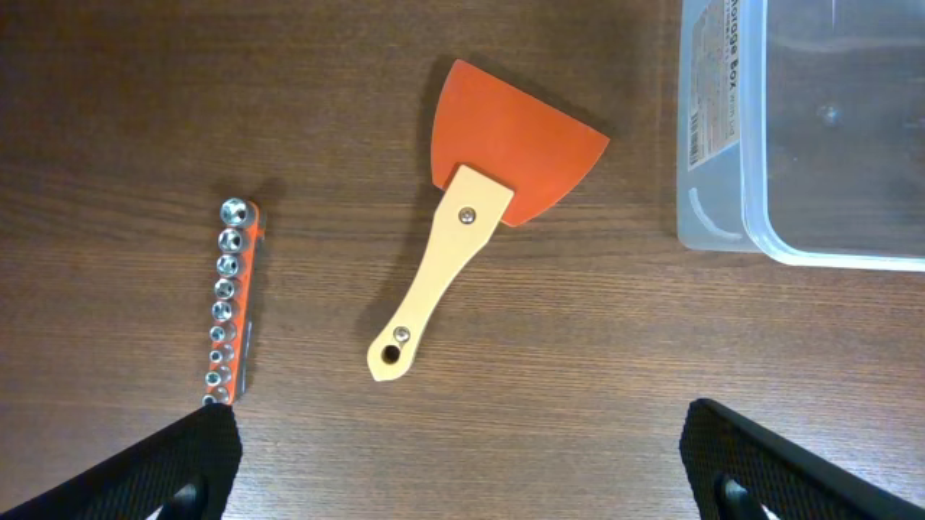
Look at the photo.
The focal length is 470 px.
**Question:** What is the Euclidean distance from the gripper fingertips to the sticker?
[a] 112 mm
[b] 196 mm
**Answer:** [b]

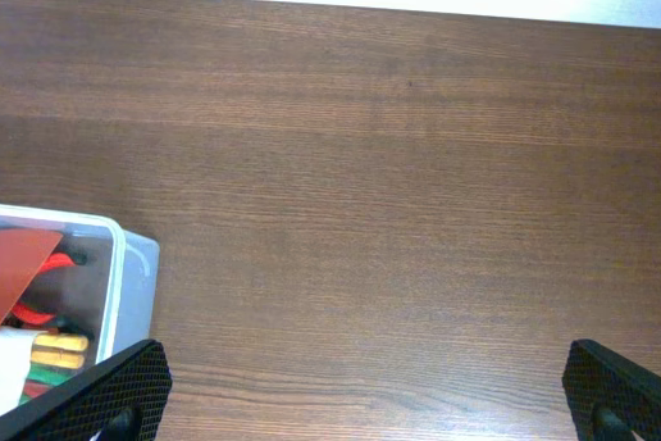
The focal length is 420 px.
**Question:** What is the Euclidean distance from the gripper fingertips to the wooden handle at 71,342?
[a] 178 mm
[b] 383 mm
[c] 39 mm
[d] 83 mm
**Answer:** [b]

